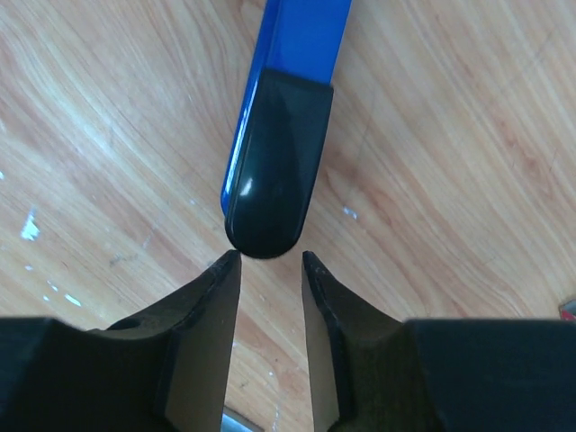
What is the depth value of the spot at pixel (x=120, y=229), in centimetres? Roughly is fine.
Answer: That's 18 centimetres.
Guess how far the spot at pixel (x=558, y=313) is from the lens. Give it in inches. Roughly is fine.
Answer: Around 8 inches.
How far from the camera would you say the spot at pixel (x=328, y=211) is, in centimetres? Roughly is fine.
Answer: About 18 centimetres from the camera.
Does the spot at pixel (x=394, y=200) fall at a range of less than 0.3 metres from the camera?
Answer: Yep
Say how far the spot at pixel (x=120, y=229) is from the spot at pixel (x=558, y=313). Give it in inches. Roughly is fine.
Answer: Straight line: 10 inches.
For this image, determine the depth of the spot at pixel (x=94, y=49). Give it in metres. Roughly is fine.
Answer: The depth is 0.15 metres.
